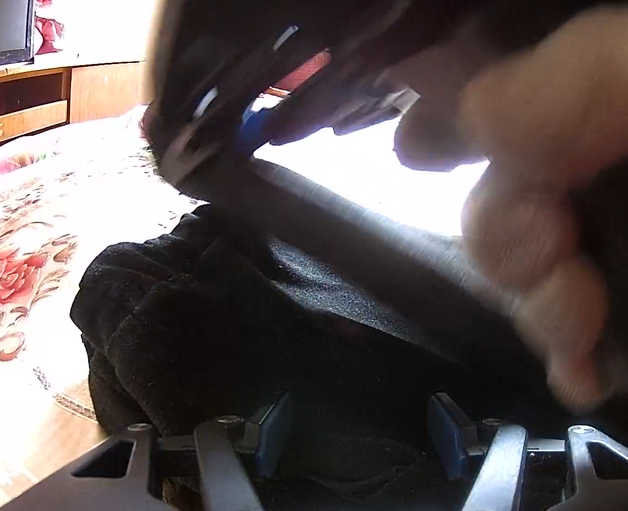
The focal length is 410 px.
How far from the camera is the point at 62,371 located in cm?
17.9

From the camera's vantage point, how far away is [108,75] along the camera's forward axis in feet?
4.06

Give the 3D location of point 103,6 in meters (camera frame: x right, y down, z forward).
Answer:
(-1.086, -1.271, 1.594)

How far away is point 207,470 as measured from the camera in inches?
2.91

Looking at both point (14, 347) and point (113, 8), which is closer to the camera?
point (14, 347)

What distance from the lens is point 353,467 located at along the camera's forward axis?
0.13 m

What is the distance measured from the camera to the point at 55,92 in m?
1.07

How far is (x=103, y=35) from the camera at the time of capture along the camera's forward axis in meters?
1.69

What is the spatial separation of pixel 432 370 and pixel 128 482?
0.369 feet

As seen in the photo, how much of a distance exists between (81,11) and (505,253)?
85.36 inches

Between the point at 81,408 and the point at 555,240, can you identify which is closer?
the point at 555,240

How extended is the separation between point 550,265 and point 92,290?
0.570ft

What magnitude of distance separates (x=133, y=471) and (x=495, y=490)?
0.07 m

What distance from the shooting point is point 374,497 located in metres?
0.12

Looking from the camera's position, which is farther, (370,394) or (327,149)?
(327,149)

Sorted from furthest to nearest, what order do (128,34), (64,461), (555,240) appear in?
(128,34) → (64,461) → (555,240)

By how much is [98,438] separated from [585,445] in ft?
0.58

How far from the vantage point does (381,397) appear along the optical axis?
0.468 ft

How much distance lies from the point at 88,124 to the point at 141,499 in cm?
87.5

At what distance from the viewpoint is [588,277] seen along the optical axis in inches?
2.66

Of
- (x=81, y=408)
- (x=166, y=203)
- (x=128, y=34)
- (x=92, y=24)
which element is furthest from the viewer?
(x=128, y=34)

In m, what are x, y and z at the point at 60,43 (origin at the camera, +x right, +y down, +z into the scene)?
(-1.079, -0.915, 1.318)

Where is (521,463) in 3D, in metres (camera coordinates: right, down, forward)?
(0.043, 0.043, 0.070)
